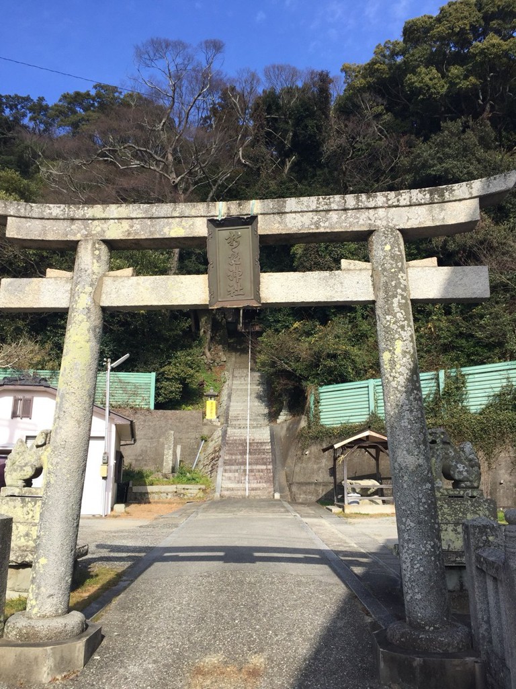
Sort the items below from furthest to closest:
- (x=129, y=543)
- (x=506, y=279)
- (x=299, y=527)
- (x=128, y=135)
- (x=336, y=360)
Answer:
1. (x=128, y=135)
2. (x=336, y=360)
3. (x=506, y=279)
4. (x=299, y=527)
5. (x=129, y=543)

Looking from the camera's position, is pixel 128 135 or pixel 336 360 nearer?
pixel 336 360

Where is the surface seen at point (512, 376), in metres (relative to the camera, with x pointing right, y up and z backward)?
(8.82, -1.10, -16.39)

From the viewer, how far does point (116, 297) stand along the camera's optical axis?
531 cm

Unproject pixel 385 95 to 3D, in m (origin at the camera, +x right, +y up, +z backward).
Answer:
(8.33, 16.16, -30.83)

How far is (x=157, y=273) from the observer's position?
93.1 ft

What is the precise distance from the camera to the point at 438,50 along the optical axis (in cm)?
2673

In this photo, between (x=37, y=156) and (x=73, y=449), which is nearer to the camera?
(x=73, y=449)

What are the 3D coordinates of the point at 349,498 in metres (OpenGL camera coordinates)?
(3.19, -5.37, -16.50)

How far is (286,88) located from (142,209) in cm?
3504

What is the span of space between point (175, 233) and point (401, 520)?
3855mm

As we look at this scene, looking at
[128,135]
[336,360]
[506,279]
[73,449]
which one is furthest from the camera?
[128,135]

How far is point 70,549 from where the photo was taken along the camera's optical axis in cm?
459

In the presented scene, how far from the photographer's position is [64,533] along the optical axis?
4551 mm

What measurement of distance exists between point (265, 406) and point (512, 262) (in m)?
15.8

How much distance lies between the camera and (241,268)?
5.32m

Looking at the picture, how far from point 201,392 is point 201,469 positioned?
815 centimetres

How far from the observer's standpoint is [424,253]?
2420cm

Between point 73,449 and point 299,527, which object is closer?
point 73,449

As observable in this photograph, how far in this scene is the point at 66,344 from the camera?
16.9 ft

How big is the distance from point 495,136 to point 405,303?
24851 millimetres

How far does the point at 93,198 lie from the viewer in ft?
97.9

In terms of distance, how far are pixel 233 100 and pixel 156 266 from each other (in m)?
14.5
